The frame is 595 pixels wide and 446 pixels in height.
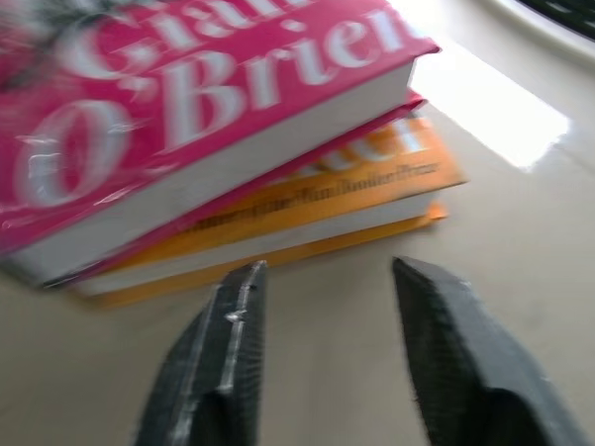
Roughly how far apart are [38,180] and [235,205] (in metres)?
0.06

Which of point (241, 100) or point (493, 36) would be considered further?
point (493, 36)

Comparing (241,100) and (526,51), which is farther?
(526,51)

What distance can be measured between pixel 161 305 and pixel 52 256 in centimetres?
4.6

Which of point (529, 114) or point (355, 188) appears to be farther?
point (529, 114)

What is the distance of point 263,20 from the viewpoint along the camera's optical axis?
0.14 meters

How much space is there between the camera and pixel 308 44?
0.13m

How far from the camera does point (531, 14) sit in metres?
0.25

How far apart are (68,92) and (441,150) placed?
13.2 centimetres

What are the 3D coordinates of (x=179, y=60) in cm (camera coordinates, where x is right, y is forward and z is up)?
(-3.8, 12.6, 5.3)

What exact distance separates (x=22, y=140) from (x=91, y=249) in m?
0.04

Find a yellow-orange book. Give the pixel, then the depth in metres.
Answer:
[307,204], 0.136 metres

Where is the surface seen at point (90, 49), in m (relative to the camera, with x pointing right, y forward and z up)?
(-0.069, 0.128, 0.058)

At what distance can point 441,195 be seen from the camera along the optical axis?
0.18 m

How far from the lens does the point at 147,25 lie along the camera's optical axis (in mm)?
135

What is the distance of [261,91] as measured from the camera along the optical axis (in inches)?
4.68

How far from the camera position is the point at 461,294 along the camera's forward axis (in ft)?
0.24

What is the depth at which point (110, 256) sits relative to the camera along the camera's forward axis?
0.12 metres
